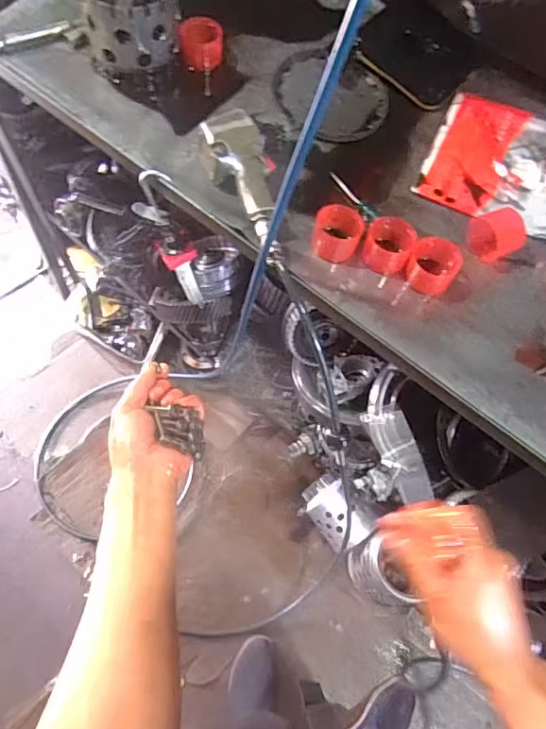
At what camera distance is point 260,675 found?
3.842 ft

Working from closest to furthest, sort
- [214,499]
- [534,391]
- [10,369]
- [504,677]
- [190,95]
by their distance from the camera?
[504,677] → [534,391] → [190,95] → [214,499] → [10,369]

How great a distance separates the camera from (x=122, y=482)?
474 millimetres

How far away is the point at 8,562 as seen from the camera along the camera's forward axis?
1278mm

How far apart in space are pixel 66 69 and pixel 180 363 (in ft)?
2.55

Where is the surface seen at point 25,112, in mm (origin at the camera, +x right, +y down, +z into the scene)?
(-498, -507, 1060)

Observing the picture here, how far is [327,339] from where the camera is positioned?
3.243ft

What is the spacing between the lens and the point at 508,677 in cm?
39.2

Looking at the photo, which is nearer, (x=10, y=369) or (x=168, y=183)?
(x=168, y=183)

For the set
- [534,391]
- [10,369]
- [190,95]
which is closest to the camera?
[534,391]

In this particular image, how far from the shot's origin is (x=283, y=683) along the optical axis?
3.878 ft

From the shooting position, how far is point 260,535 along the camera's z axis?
51.74 inches

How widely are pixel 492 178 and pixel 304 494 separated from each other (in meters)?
0.84

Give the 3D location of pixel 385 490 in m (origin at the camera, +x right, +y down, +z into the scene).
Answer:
(0.231, 0.257, 1.076)

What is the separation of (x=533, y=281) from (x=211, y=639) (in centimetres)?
104.7

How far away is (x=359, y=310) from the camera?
70.3 cm

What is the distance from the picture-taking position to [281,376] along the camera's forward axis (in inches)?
45.04

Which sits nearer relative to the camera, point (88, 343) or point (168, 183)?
point (168, 183)

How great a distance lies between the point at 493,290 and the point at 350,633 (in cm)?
92.5

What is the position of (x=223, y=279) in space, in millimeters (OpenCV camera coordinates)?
(-98, -168, 1044)

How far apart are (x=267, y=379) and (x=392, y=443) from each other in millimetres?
330

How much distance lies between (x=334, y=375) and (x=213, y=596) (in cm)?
66.8

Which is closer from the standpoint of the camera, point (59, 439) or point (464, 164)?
point (464, 164)
